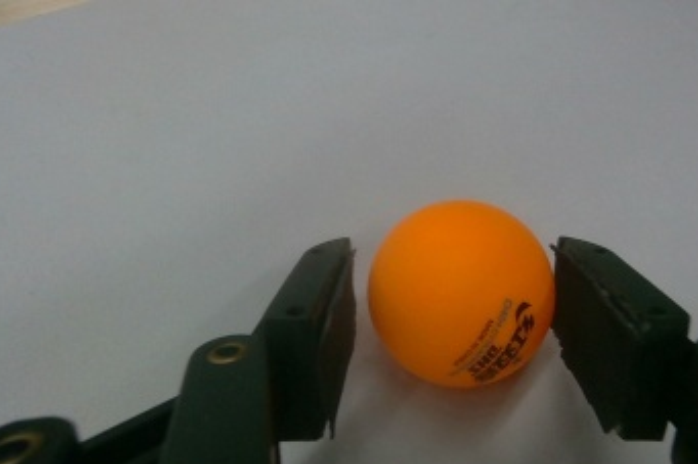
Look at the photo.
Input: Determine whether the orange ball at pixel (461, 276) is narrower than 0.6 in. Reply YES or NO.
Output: NO
